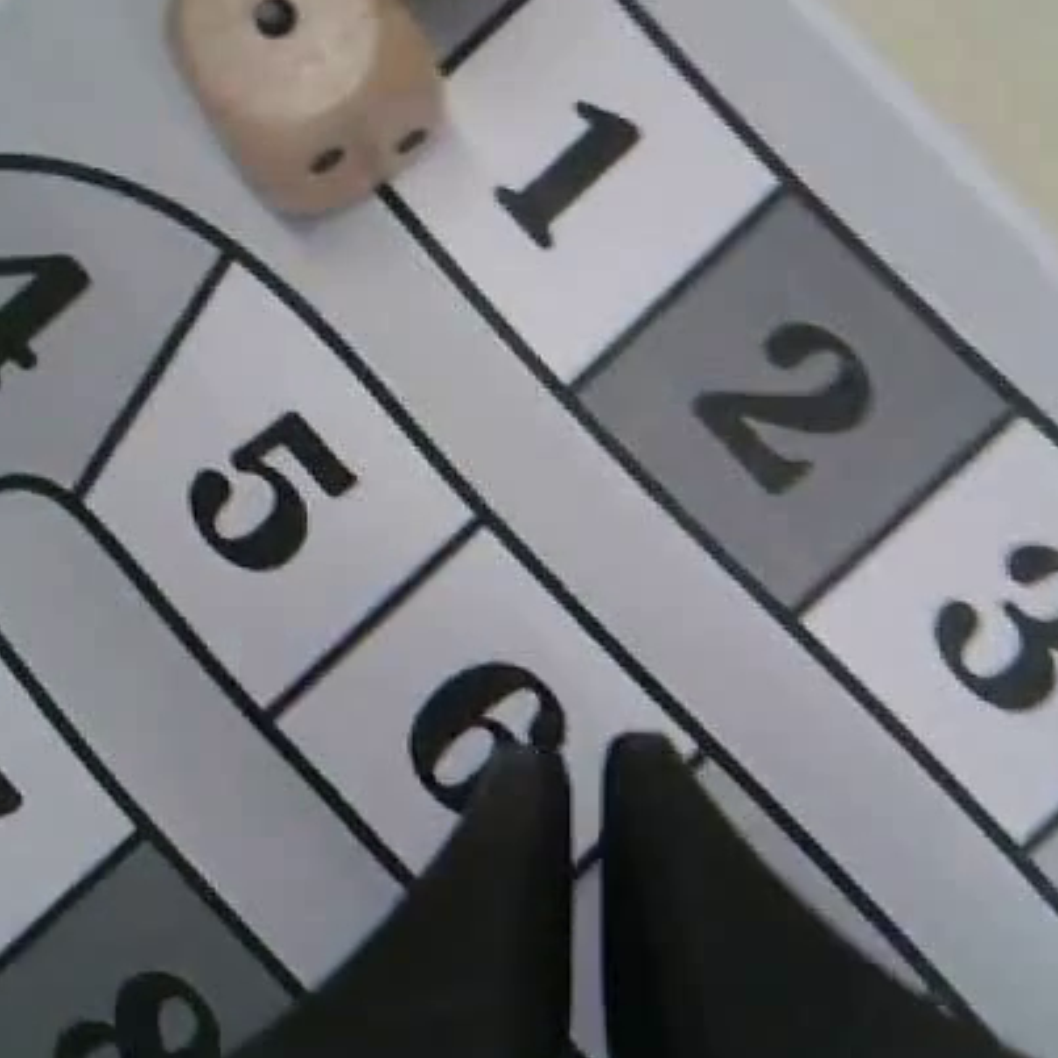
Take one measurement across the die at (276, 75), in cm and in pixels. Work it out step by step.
True size: about 2.9 cm
Opposite edges: (208, 117), (402, 1)
Size in pixels = sqrt((402 - 208)^2 + (117 - 1)^2) = 226 px
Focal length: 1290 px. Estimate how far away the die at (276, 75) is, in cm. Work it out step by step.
Distance from the camera = focal length * true size / size in pixels = 1290 * 2.9 / 226 = 16.6 cm
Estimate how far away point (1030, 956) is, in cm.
18.6
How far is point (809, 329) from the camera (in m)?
0.191
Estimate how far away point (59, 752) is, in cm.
19.4
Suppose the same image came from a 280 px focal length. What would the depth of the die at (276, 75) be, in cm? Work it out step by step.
Distance from the camera = focal length * true size / size in pixels = 280 * 2.9 / 226 = 3.6 cm
